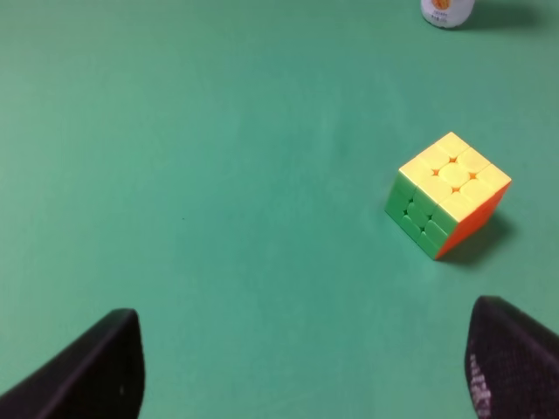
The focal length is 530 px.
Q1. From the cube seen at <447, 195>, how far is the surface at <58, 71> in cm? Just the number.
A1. 33.7

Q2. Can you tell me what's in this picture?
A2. A puzzle cube with yellow, green and orange sides sits on a green surface, with part of a white cylindrical object at the top edge and two dark gripper fingers at the bottom.

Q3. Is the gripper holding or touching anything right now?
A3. No, nothing.

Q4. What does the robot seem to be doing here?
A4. It may be getting ready to pick something up from the green surface, though the photo alone doesn't make the task certain.

